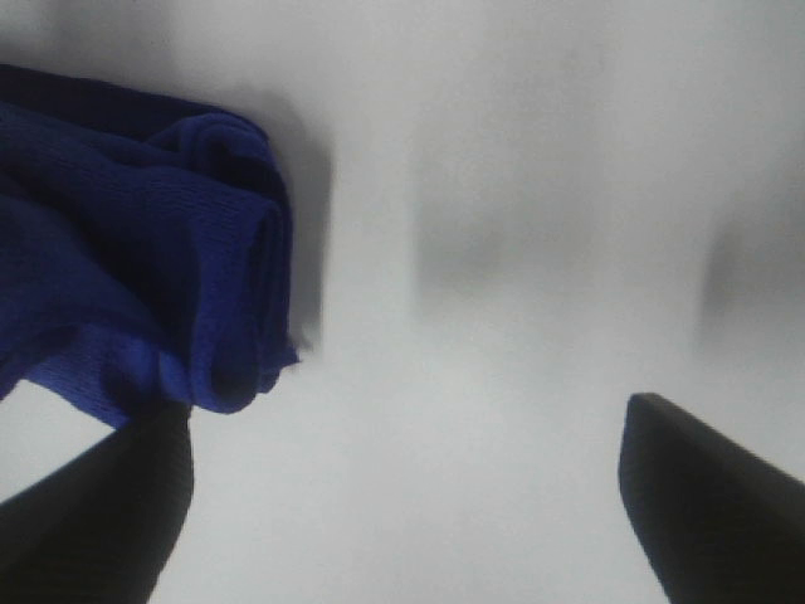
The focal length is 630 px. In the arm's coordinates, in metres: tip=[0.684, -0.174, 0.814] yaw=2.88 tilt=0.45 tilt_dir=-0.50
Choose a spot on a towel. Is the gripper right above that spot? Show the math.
Towel: pixel (146, 213)
Where the gripper would land: (496, 337)
Offset right in the picture ≈ -0.084 m
Offset up in the picture ≈ 0.035 m
Picture right, in the arm's axes = (cos(yaw), sin(yaw)) = (cos(2.88), sin(2.88)) = (-0.966, 0.259)
Picture up, in the arm's axes = (-sin(yaw), cos(yaw)) = (-0.259, -0.966)
Move = offset right × picture right + offset up × picture up = -0.084 × (-0.966, 0.259) + 0.035 × (-0.259, -0.966) = (0.072, -0.056) m
Target = tip + move = (0.684, -0.174) + (0.072, -0.056) = (0.756, -0.230) m
Length of the move = √(0.072² + (-0.056)²) = 0.091 m
Lined up (within 0.02 m)? 0.091 ≥ 0.02, so no
